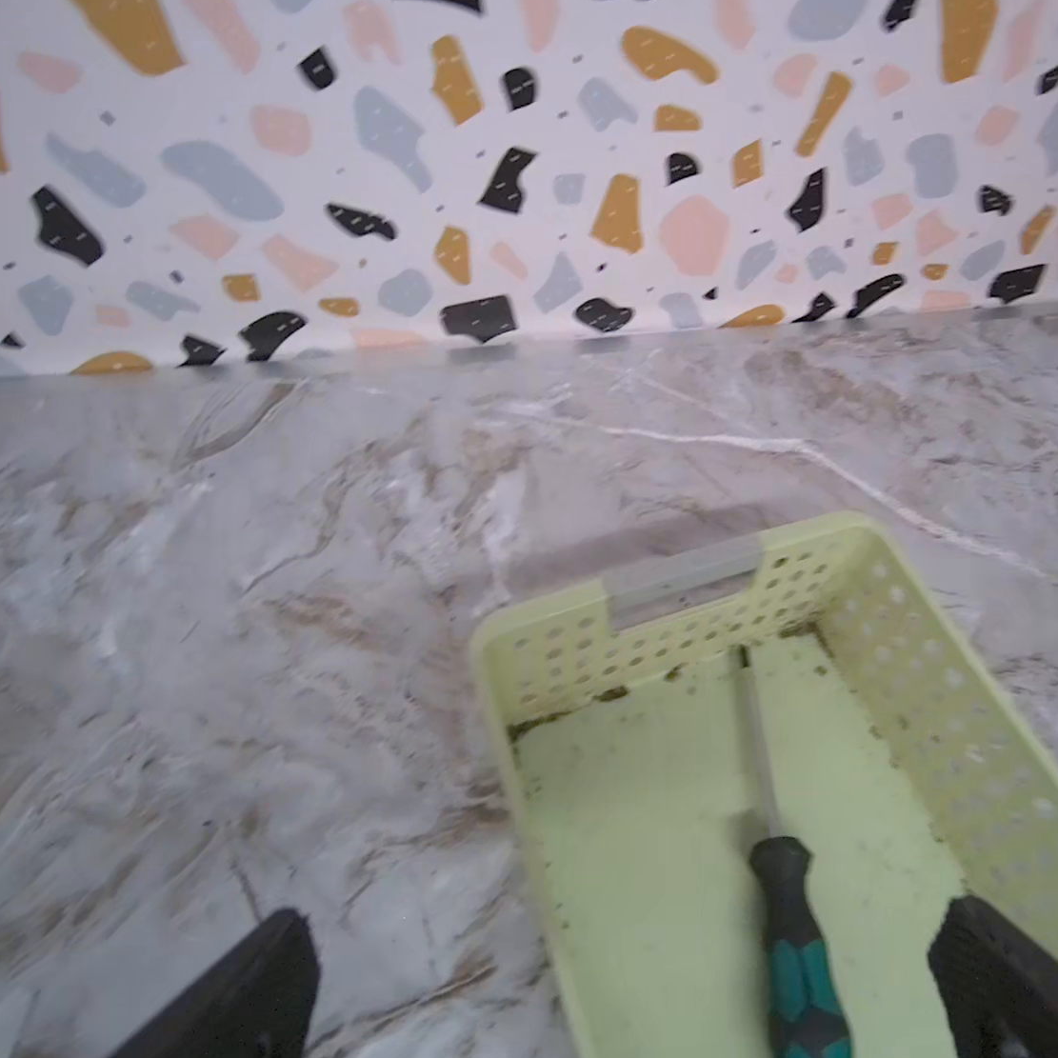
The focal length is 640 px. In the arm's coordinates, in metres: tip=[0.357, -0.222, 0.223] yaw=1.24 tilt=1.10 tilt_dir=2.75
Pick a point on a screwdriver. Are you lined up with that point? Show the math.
Screwdriver: at (809, 1033)
Where the gripper would land if lowered straight down: (562, 1030)
Error right in the picture ≈ 0.092 m
Error up in the picture ≈ -0.002 m
Picture right, in the arm's axes = (cos(yaw), sin(yaw)) = (cos(1.24), sin(1.24)) = (0.325, 0.946)
Picture up, in the arm's axes = (-sin(yaw), cos(yaw)) = (-0.946, 0.325)
Move = error right · picture right + error up · picture up = 0.092 · (0.325, 0.946) + (-0.002) · (-0.946, 0.325) = (0.032, 0.086) m
New position = tip + move = (0.357, -0.222) + (0.032, 0.086) = (0.389, -0.136) m
Distance to move = √(0.032² + 0.086²) = 0.092 m
Lined up (within 0.02 m)? 0.092 ≥ 0.02, so no
